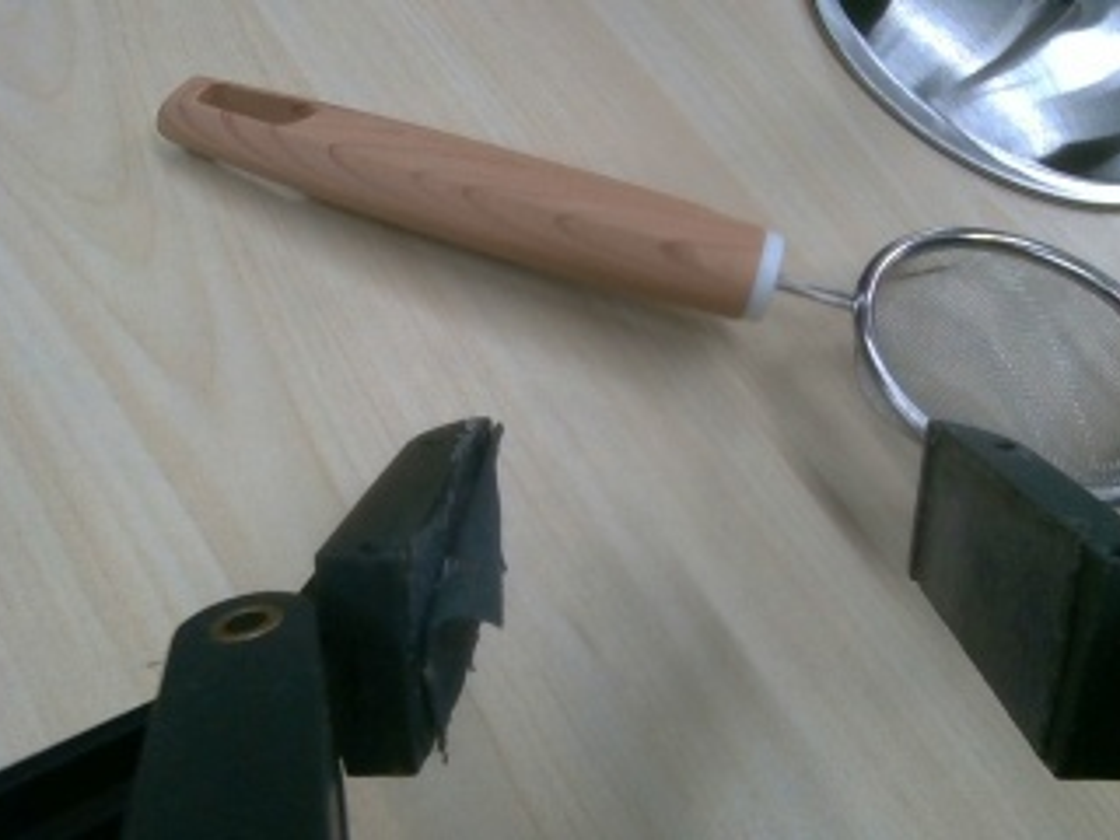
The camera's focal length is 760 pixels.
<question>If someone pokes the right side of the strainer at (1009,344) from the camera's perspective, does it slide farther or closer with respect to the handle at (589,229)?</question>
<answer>closer</answer>
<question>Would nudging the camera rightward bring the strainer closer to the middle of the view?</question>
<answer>yes</answer>
